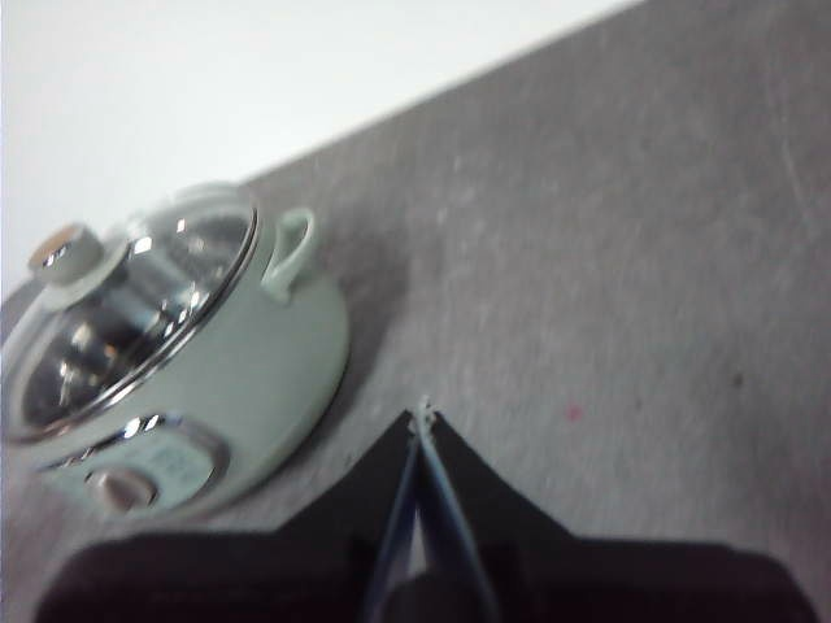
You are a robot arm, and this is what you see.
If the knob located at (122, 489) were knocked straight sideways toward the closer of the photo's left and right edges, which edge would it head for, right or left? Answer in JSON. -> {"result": "left"}
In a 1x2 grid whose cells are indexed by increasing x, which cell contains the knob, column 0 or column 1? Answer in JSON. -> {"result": "column 0"}
